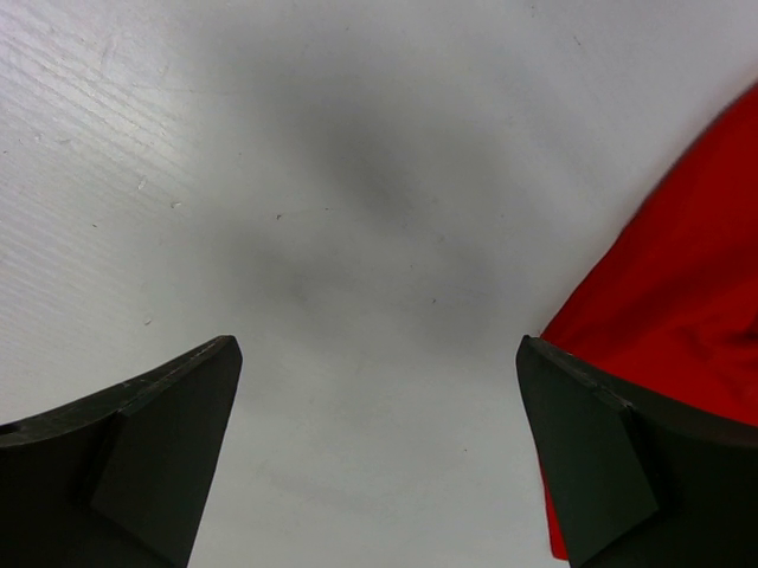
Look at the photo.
[INFO] the red cloth located at column 661, row 316 left-right offset relative to the gripper: 117 mm to the right.
[INFO] jaw tips to the red cloth located at column 661, row 316 forward along the approach axis: 32 mm.
